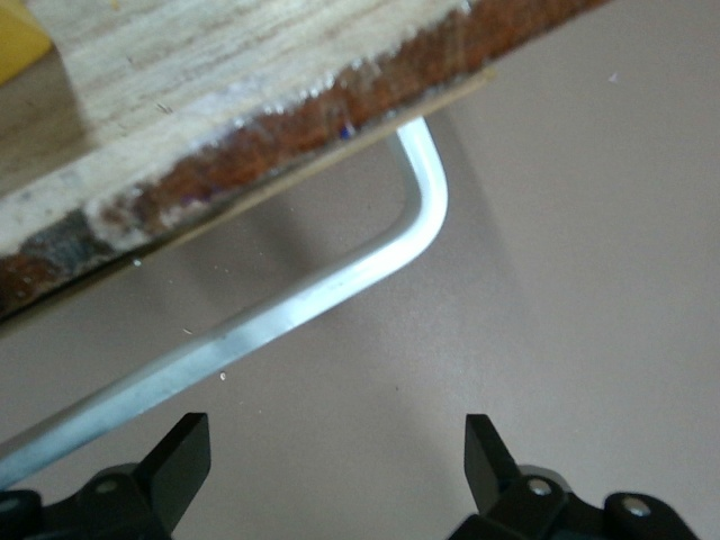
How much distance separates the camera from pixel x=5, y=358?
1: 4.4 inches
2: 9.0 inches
2

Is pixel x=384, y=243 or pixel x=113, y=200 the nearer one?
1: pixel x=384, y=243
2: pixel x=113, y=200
2

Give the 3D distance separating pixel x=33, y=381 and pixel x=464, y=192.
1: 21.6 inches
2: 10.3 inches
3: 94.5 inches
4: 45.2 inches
2

